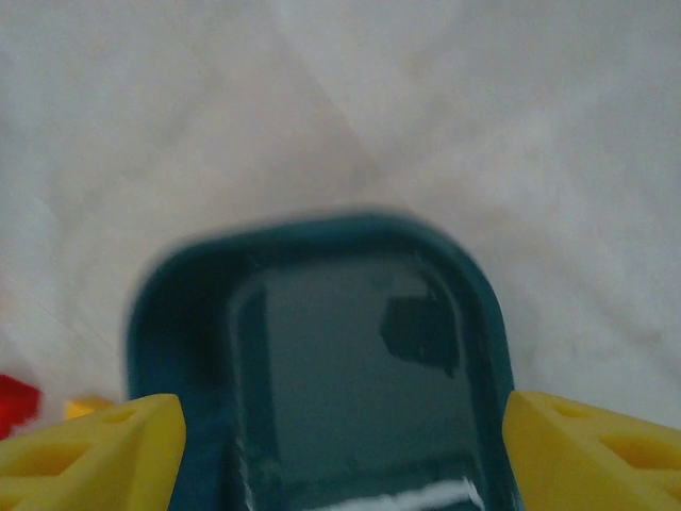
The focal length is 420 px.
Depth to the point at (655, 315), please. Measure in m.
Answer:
0.180 m
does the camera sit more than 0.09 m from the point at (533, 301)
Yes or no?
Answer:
yes
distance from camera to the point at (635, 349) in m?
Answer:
0.182 m
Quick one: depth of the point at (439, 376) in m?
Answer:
0.208 m
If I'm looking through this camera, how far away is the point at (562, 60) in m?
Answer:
0.192 m
